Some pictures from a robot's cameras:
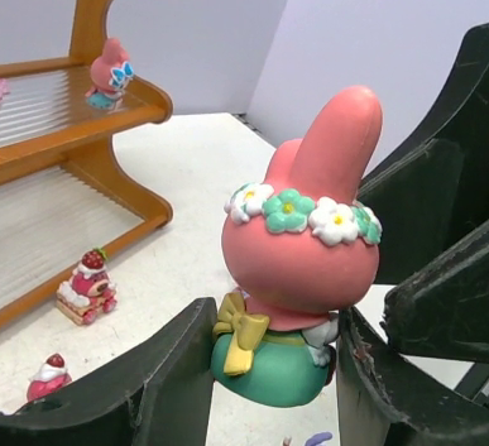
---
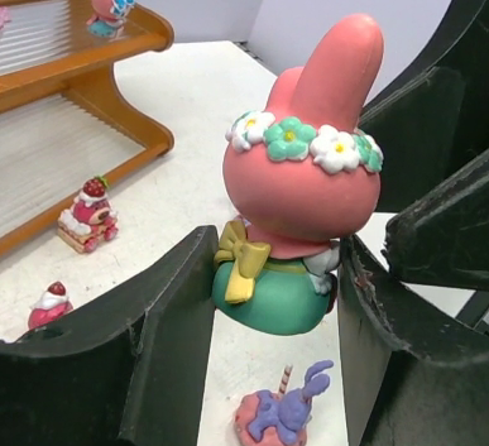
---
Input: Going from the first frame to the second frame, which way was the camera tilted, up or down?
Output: Down.
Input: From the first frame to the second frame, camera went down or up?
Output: Down.
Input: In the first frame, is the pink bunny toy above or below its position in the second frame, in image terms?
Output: Below.
